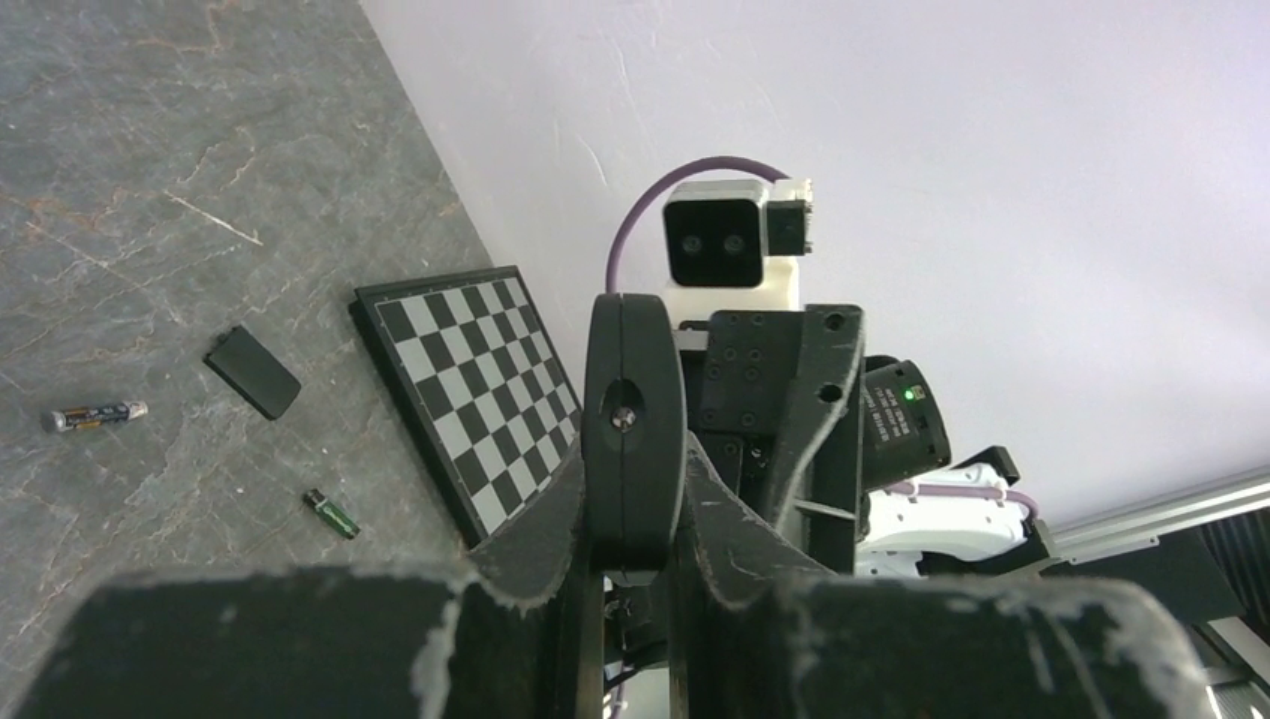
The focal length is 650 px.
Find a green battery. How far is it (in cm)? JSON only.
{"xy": [324, 508], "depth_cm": 41.8}
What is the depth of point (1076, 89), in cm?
68.1
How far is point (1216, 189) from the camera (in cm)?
68.3
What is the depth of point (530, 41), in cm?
75.8
